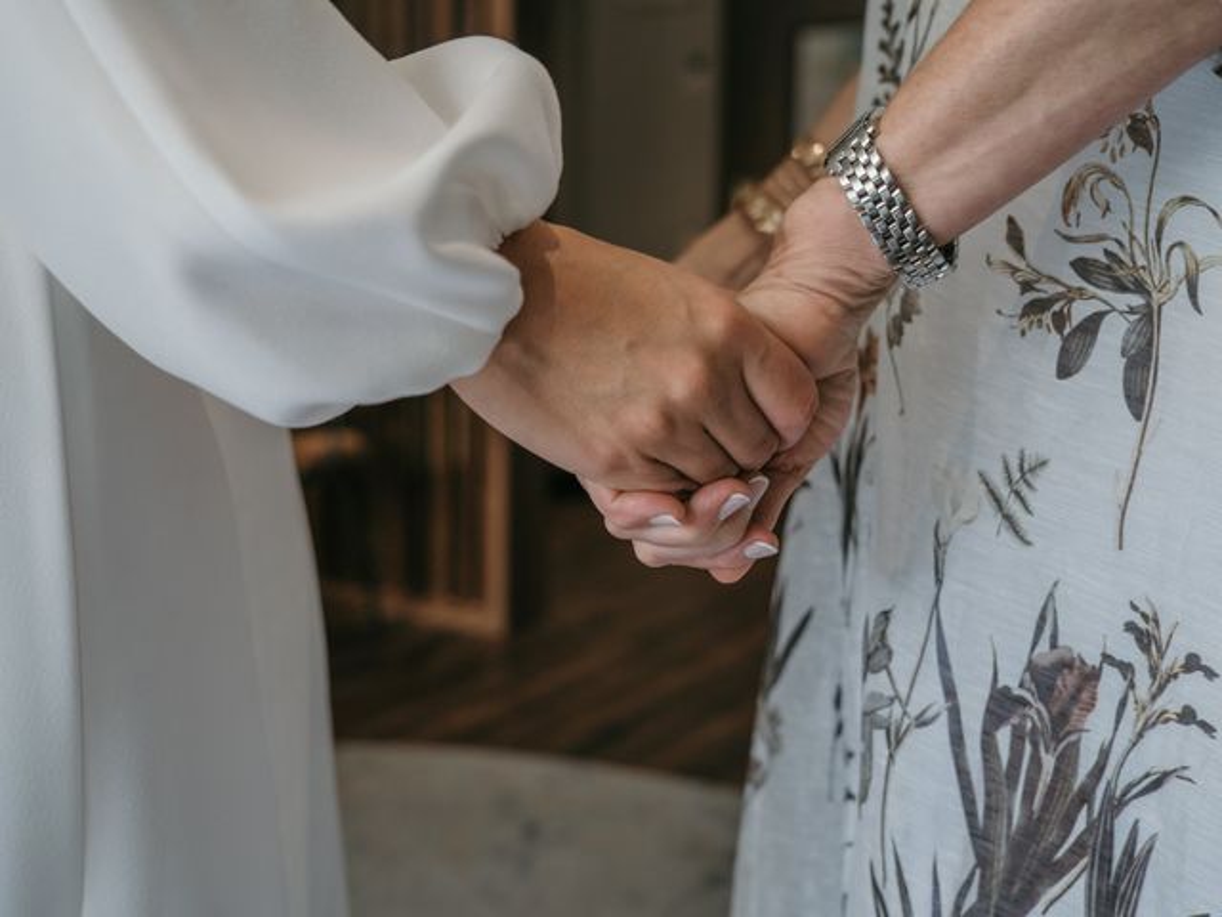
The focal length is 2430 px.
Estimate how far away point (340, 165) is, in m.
0.750
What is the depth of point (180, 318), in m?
0.728
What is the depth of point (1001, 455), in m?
0.823
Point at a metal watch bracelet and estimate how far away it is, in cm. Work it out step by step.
Pixel: (886, 207)
Endpoints: (844, 132), (932, 281)
Span in pixels = √((932 − 844)² + (281 − 132)²) = 173 px
True span ≈ 5.8 cm
Depth = focal length × true span ÷ span in pixels = 2430 × 5.8 ÷ 173 = 81.5 cm
